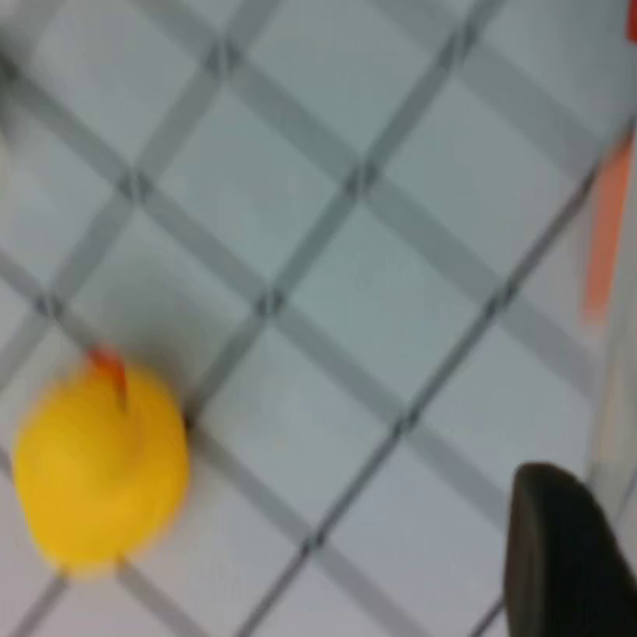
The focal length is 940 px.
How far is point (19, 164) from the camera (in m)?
0.289
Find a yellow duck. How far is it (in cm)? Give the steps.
Location: (100, 464)
Opposite edges: (31, 535), (170, 396)
Span in pixels = √((170 - 31)² + (535 - 396)²) = 197 px
Real span ≈ 5.2 cm
Distance = focal length × real span / span in pixels = 940 × 5.2 / 197 = 24.8 cm
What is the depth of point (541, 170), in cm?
27.6
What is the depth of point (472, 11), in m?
0.276
